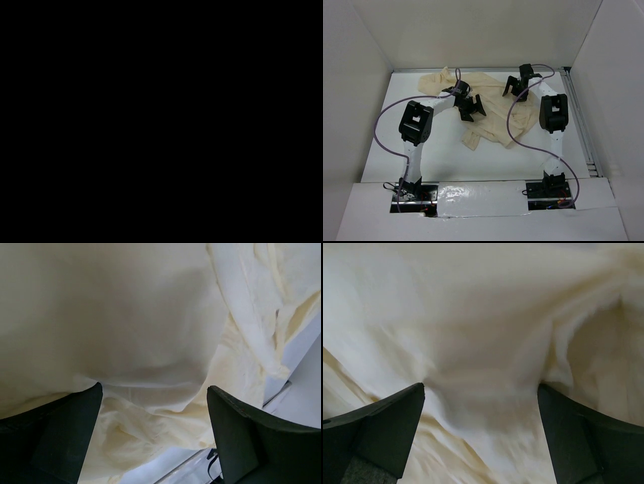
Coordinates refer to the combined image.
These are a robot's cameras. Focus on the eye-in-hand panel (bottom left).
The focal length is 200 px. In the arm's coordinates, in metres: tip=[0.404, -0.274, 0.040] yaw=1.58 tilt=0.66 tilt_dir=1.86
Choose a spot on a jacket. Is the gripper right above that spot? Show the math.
Jacket: at (126, 318)
Going straight down, the gripper lands at: (145, 380)
Offset right in the image ≈ -0.006 m
Offset up in the image ≈ 0.051 m
Image right, in the arm's axes = (cos(yaw), sin(yaw)) = (cos(1.58), sin(1.58)) = (-0.009, 1.000)
Image up, in the arm's axes = (-sin(yaw), cos(yaw)) = (-1.000, -0.009)
Move = offset right × image right + offset up × image up = -0.006 × (-0.009, 1.000) + 0.051 × (-1.000, -0.009) = (-0.051, -0.006) m
Goal = tip + move = (0.404, -0.274) + (-0.051, -0.006) = (0.353, -0.280) m
Length of the move = √((-0.051)² + (-0.006)²) = 0.051 m
Lined up (within 0.02 m)? 0.051 ≥ 0.02, so no
